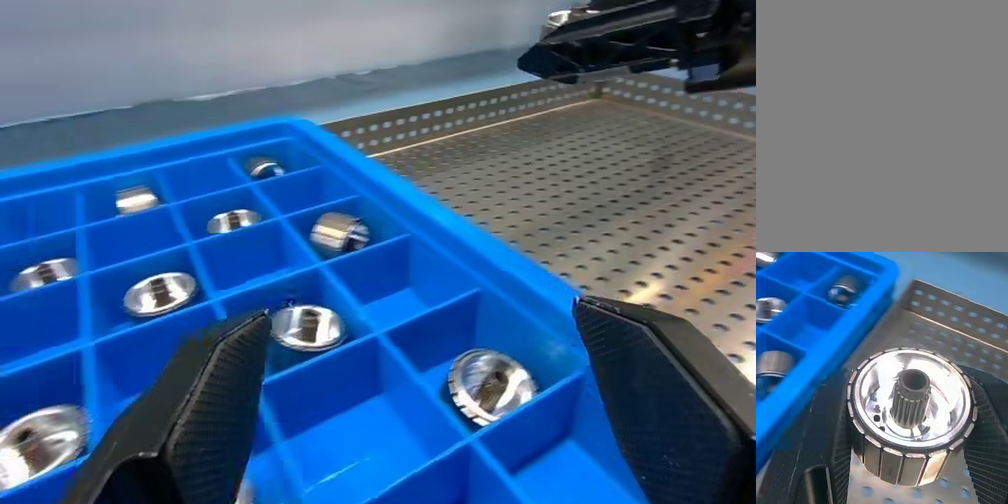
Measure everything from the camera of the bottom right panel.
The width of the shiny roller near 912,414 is thirty-two millimetres.
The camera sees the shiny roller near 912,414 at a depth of seventy-four millimetres.
